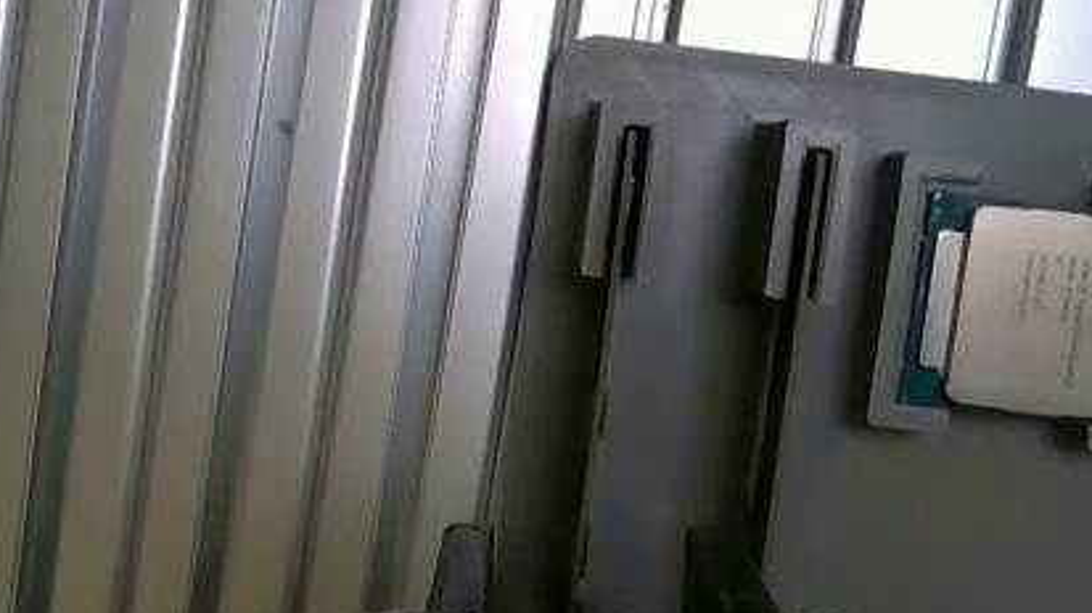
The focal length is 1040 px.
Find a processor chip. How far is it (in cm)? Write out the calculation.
Location: (1051, 278)
Endpoints: (1033, 414), (1062, 213)
Span in pixels = √((1062 - 1033)² + (414 - 213)²) = 203 px
Actual span ≈ 4.2 cm
Distance from the camera = focal length · actual span / span in pixels = 1040 · 4.2 / 203 = 21.5 cm
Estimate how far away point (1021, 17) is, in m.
0.23
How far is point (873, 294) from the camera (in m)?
0.22
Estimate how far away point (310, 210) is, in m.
0.23
